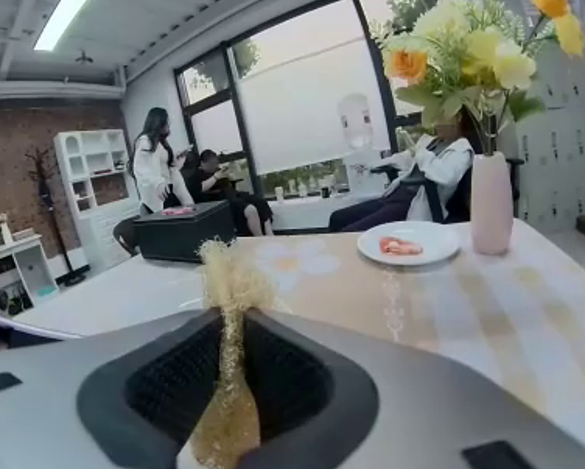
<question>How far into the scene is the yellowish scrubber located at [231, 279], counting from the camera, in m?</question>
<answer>approx. 0.109 metres</answer>
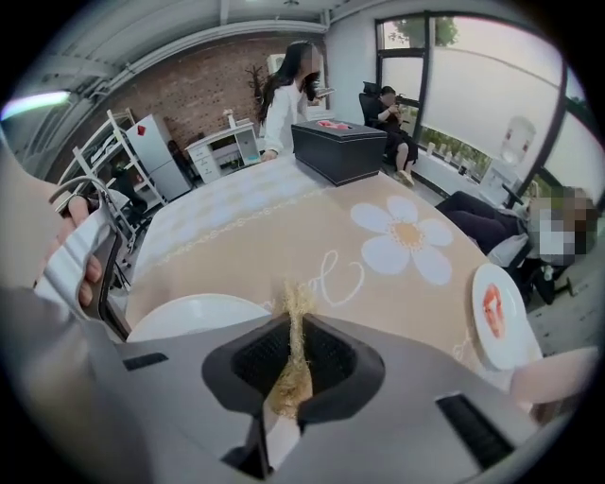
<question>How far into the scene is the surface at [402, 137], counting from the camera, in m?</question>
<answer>approx. 1.234 metres</answer>
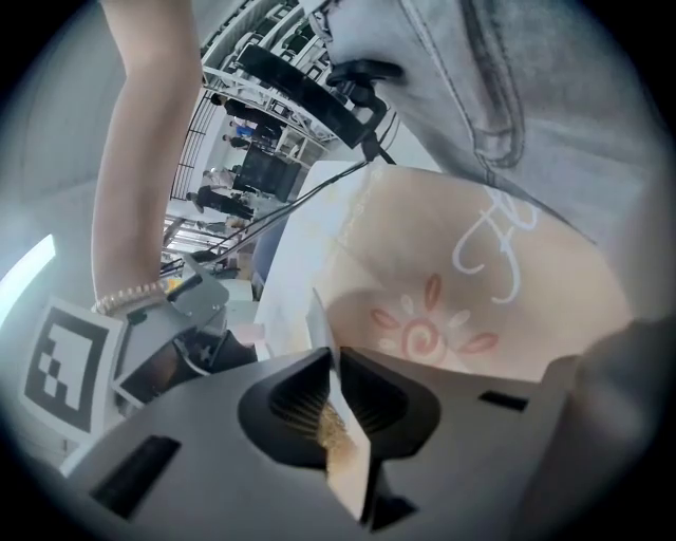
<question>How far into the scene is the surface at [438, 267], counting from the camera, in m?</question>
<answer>approx. 0.138 metres</answer>
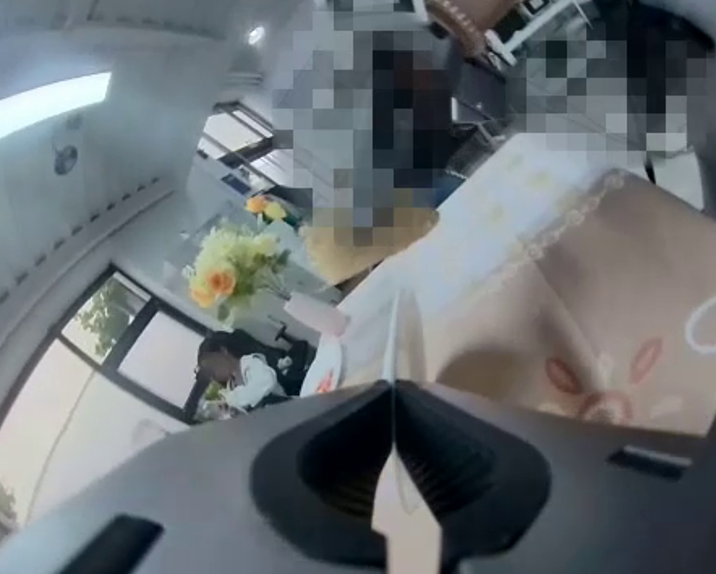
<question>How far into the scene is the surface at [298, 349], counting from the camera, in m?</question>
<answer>approx. 2.182 metres</answer>
